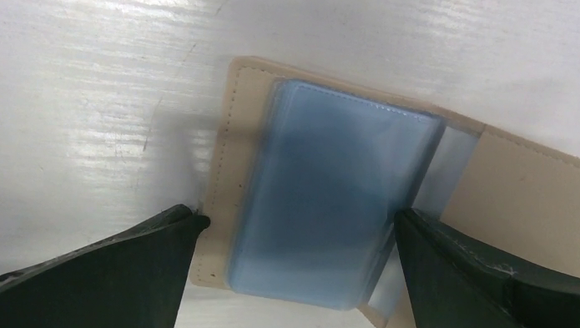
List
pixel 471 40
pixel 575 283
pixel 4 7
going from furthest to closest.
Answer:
pixel 471 40, pixel 4 7, pixel 575 283

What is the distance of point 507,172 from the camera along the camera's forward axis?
0.118 metres

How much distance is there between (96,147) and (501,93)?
16.5cm

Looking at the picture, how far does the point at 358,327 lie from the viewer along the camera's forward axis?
0.628 feet

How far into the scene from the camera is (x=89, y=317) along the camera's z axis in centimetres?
7.4

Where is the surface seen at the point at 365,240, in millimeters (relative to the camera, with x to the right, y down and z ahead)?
(32, 33, 152)

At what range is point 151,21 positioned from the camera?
0.125m

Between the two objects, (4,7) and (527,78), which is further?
(527,78)

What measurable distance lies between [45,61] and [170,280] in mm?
87

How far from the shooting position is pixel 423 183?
14.5cm

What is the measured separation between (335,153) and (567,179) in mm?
75

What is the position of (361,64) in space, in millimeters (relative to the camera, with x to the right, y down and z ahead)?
(28, -38, 138)

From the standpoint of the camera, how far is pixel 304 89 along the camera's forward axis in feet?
0.417

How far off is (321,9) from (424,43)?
42 mm

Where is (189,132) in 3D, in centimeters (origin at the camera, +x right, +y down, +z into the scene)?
(-3.9, -1.2, 14.1)

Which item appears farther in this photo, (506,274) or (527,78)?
(527,78)

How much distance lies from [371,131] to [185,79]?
0.234 feet

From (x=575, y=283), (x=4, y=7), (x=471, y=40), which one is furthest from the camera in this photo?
(x=471, y=40)

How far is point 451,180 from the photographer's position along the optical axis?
14.1 cm

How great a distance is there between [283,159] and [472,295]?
0.078 metres

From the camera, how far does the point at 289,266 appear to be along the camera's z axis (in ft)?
0.508

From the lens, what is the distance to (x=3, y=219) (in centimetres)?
14.6

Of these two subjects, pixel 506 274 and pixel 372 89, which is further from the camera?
pixel 372 89
